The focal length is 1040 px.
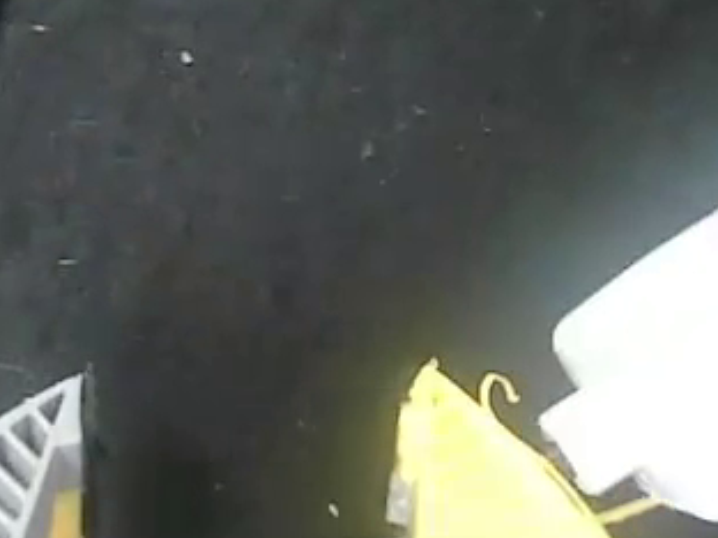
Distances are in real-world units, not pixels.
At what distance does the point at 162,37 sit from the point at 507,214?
5.3 cm

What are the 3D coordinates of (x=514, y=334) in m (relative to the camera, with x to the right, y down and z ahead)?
(0.021, 0.009, 0.147)

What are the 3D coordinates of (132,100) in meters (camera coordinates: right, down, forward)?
(-0.031, -0.023, 0.141)

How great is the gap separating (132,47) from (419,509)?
0.077 metres

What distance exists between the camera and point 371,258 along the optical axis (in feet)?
0.473

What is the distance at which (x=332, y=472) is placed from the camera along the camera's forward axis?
141 mm

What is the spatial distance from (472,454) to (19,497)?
4.5 centimetres

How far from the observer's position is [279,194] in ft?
0.469

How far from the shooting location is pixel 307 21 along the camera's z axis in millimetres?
146

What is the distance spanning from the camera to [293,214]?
0.143 metres

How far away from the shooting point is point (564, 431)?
0.141 m

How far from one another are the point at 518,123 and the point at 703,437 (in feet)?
0.155

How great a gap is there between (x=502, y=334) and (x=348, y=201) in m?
0.027

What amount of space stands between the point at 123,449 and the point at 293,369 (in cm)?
2.5

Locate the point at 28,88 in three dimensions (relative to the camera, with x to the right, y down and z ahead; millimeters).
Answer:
(-45, -25, 138)

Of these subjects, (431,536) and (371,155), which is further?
(371,155)

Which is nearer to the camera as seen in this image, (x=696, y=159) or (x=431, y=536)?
(x=431, y=536)

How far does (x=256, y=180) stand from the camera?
0.468 ft

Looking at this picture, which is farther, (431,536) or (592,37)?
(592,37)

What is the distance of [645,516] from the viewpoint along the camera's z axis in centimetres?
14.7

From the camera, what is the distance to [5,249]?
13.6 cm
